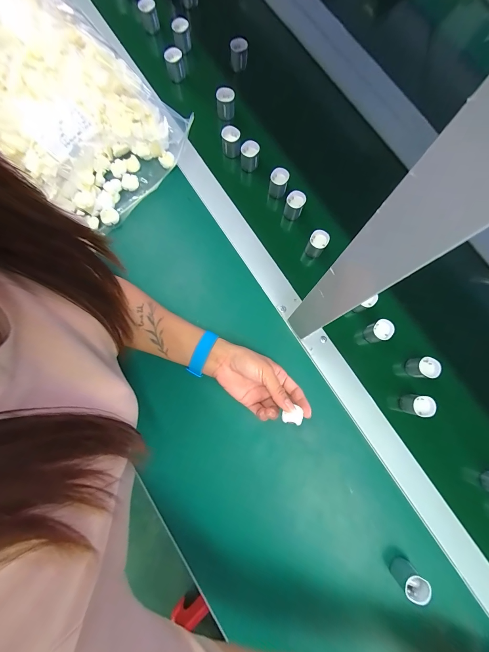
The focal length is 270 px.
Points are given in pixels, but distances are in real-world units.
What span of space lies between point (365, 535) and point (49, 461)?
1.281 feet

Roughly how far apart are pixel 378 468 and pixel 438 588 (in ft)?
0.54

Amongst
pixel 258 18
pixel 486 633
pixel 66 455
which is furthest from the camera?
pixel 258 18

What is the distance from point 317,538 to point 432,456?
0.25m

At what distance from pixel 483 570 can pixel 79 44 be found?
966mm

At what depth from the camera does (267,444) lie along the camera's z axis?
0.39 metres

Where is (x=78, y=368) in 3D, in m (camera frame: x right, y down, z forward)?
(-0.142, 0.037, 0.233)

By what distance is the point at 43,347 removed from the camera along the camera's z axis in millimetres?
208

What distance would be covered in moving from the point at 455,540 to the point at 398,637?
0.14m

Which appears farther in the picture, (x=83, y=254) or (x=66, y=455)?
(x=83, y=254)

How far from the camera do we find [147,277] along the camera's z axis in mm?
436

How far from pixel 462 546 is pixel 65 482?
1.619 feet

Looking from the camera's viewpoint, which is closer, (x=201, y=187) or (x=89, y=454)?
(x=89, y=454)

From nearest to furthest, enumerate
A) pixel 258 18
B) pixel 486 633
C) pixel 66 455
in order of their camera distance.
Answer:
pixel 66 455 → pixel 486 633 → pixel 258 18

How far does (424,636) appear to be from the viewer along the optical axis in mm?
352

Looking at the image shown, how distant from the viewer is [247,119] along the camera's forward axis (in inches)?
20.56

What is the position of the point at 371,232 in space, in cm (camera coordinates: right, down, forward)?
(7.1, -5.2, 15.2)

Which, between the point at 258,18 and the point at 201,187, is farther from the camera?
the point at 258,18

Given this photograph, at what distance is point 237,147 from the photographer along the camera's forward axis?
474 millimetres

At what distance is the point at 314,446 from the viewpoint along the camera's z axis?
0.39 meters

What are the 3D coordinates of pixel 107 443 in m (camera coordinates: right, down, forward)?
(-0.113, 0.097, 0.225)

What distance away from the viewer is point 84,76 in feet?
1.44

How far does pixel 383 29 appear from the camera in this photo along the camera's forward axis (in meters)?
0.86
